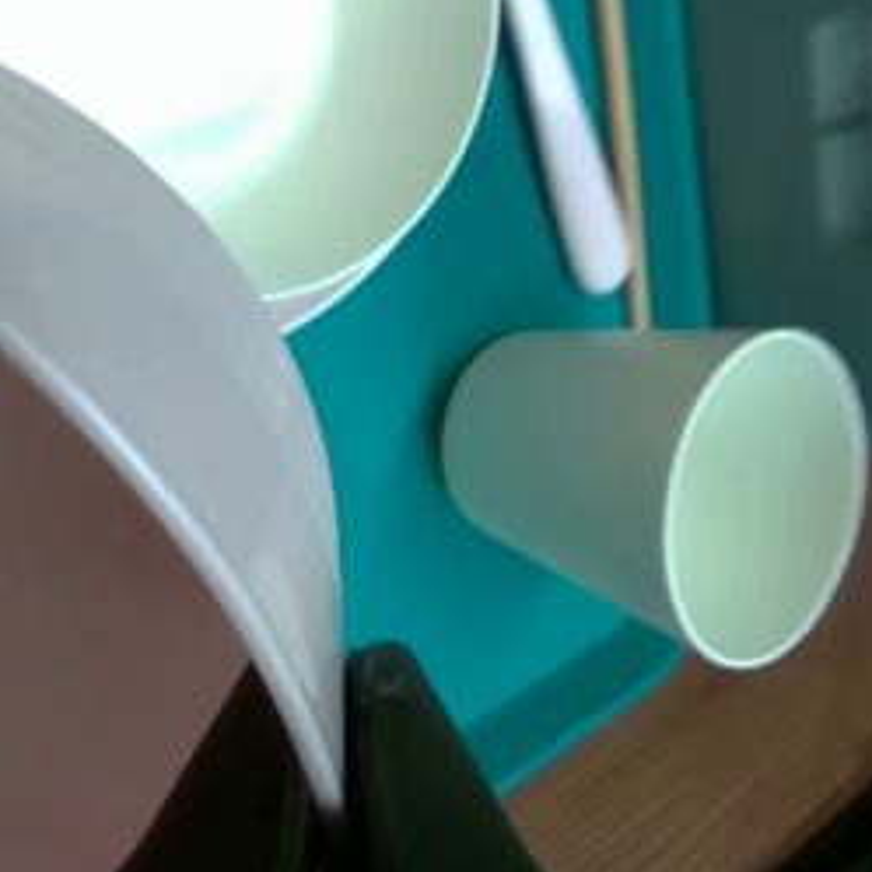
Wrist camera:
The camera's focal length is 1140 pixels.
longest extent of the white cup at pixel 656,453 (centimetres) ... 9.9
the white cup at pixel 656,453 width, estimated (centimetres) ... 6.4
the white cup at pixel 656,453 z-depth (centimetres) ... 23.9
